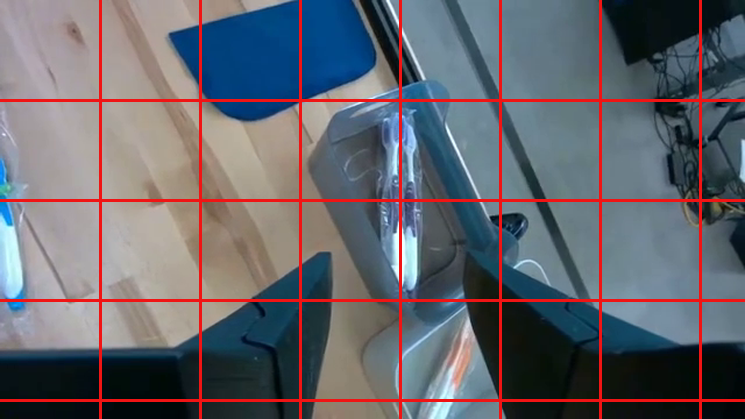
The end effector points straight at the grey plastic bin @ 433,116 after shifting 5.2 centimetres to the right and 0.6 centimetres up.
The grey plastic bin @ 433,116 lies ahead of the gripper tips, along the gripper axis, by 29.0 centimetres.
